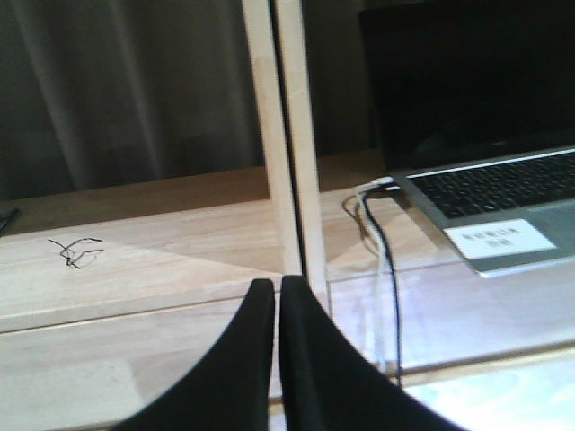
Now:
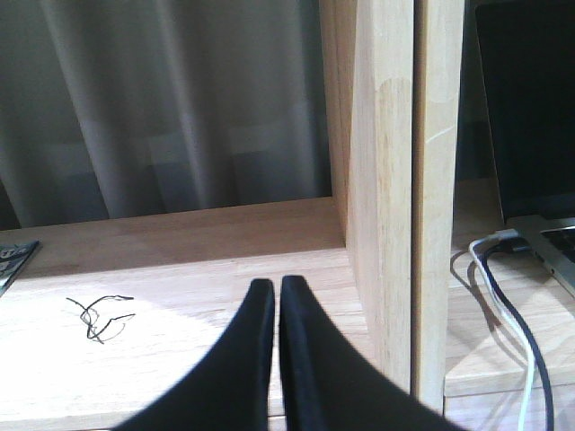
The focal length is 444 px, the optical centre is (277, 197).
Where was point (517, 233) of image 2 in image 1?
[391, 179]
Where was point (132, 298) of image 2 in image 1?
[100, 240]
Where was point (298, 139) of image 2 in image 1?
[237, 121]
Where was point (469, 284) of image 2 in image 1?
[354, 214]
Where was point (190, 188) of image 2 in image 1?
[147, 165]
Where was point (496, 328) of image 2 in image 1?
[365, 237]
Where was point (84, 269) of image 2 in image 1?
[59, 226]
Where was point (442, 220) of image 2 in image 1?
[307, 150]
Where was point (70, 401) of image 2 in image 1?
[56, 302]
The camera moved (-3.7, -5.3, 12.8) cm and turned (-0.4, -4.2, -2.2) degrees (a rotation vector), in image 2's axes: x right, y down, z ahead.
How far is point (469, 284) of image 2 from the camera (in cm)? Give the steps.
Match in image 1: (354, 214)
Lens distortion: small
Corrected for the turn = (354, 214) rotated by (0.4, 4.2, 2.2) degrees = (387, 215)
Disparity in x = 387 − 469 = -82 px
Pixels from centre = 387 − 277 = 110 px
Depth = (focal length × move right − pixels from centre × move ahead) ÷ disparity = (444 × (-3.7) − 110 × 12.8) ÷ (-82) = (-1642.8 − 1408) ÷ (-82) = -3050.8 ÷ (-82) = 37.2 cm
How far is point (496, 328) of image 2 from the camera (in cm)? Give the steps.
Match in image 1: (365, 237)
Lens distortion: small
Corrected for the turn = (365, 237) rotated by (0.4, 4.2, 2.2) degrees = (398, 239)
Disparity in x = 398 − 496 = -98 px
Pixels from centre = 398 − 277 = 121 px
Depth = (focal length × move right − pixels from centre × move ahead) ÷ disparity = (444 × (-3.7) − 121 × 12.8) ÷ (-98) = (-1642.8 − 1548.8) ÷ (-98) = -3191.6 ÷ (-98) = 32.6 cm
